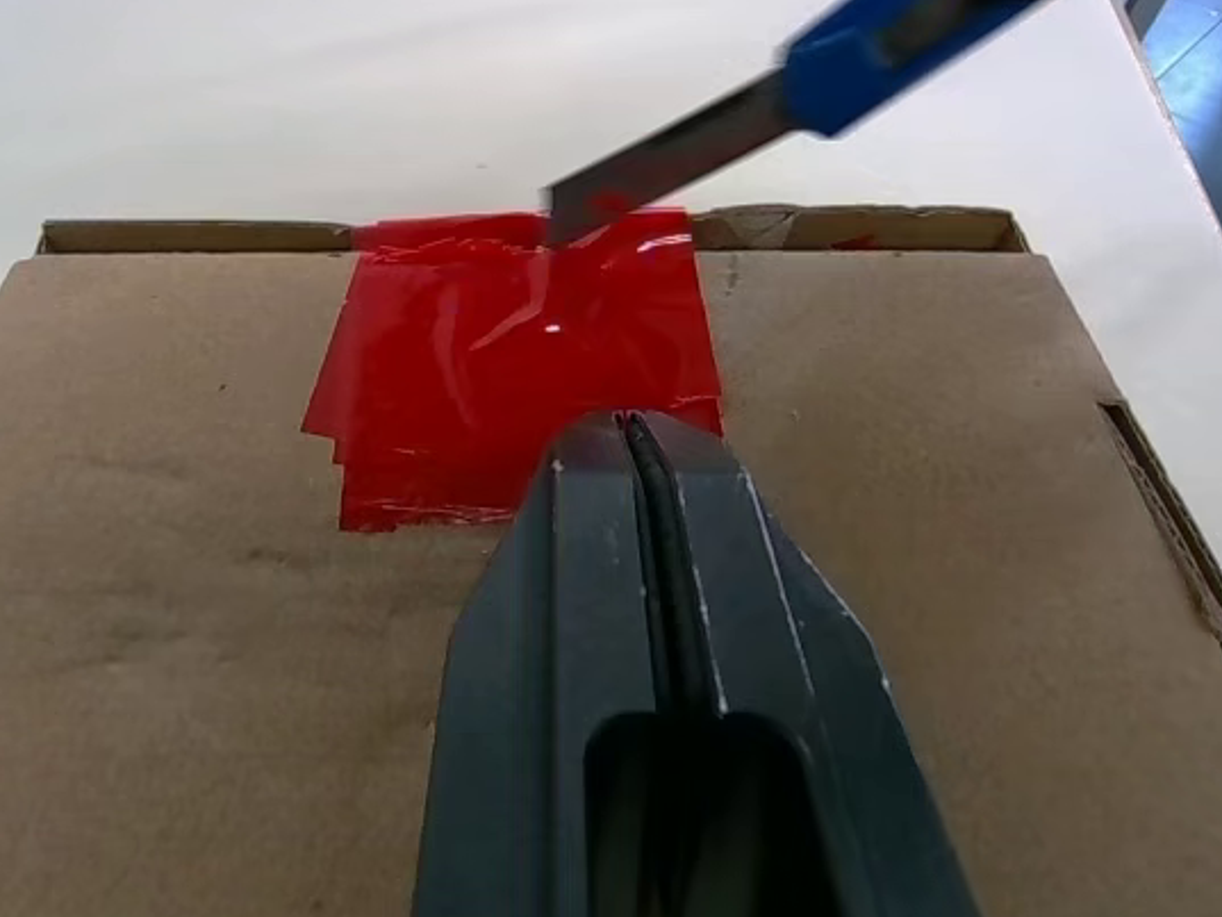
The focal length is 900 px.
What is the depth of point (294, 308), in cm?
11.8
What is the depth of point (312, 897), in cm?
7.4
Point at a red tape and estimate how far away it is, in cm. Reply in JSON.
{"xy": [517, 376], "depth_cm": 11.0}
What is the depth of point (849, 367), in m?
0.113
